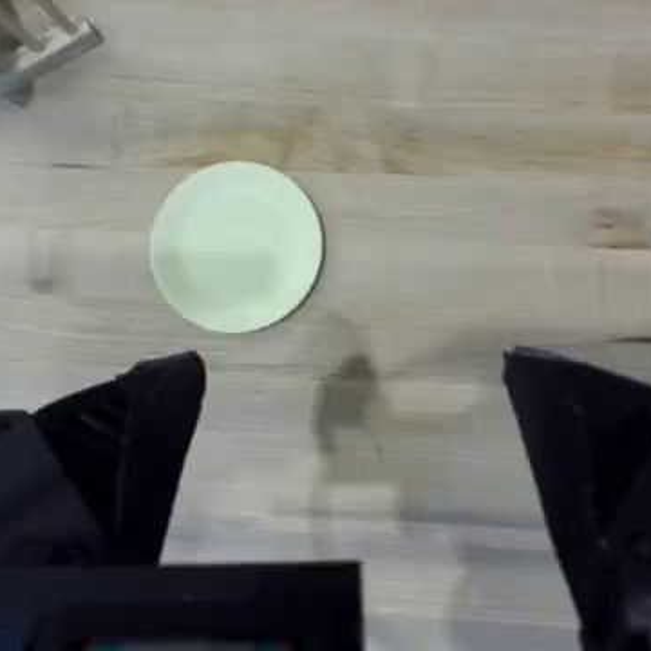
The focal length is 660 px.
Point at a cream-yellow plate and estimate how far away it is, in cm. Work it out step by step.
Pixel: (235, 243)
Endpoints: (150, 246), (322, 246)
Apparent size = 322 - 150 = 172 px
Real size ~ 11.5 cm
Distance = focal length * real size / apparent size = 660 * 11.5 / 172 = 44.1 cm
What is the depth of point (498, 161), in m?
0.435
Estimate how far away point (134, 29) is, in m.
0.463
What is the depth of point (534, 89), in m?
0.439
